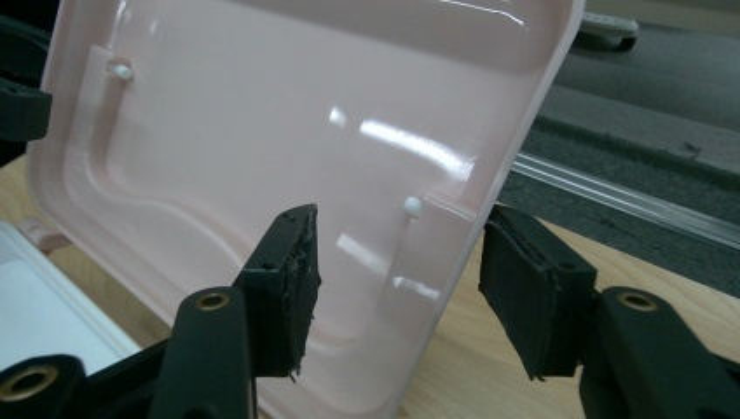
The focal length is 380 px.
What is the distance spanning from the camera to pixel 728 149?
110.5cm

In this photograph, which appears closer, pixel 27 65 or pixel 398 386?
pixel 398 386

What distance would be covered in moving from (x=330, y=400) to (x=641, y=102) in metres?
1.532

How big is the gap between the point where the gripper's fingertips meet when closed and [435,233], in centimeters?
1.1

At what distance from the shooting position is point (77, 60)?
7.55 inches

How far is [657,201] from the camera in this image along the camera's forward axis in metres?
1.021

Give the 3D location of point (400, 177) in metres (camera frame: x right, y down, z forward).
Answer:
(0.011, -0.012, 0.140)

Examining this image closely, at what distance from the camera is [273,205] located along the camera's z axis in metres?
0.171

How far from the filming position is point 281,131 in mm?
170

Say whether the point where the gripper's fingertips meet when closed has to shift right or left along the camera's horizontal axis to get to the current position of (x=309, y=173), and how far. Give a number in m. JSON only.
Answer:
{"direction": "left", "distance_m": 0.034}

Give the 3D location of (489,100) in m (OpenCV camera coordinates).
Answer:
(0.039, -0.035, 0.123)

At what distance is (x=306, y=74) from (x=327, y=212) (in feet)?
0.201

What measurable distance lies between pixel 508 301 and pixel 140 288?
16.2 cm

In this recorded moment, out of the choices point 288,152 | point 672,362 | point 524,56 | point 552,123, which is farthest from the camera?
point 552,123

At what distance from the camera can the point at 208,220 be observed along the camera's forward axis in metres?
0.181

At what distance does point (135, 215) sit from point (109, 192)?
0.023m

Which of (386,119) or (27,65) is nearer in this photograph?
(386,119)

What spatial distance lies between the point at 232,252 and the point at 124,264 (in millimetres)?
59

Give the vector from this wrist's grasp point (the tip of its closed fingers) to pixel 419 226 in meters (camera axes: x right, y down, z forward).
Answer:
(0.007, -0.001, 0.005)

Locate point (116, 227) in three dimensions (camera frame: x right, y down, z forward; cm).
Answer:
(-13.1, 1.0, 19.5)

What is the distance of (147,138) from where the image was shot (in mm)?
196

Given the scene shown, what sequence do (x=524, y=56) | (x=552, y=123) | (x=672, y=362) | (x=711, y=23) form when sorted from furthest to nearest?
(x=552, y=123) > (x=711, y=23) > (x=524, y=56) > (x=672, y=362)

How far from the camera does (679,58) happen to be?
1.404 m

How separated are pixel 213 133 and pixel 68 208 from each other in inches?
3.72

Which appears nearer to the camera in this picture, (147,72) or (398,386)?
(398,386)

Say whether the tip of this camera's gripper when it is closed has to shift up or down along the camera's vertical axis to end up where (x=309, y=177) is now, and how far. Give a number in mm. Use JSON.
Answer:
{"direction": "up", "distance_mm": 20}

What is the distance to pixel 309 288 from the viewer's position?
0.298 feet
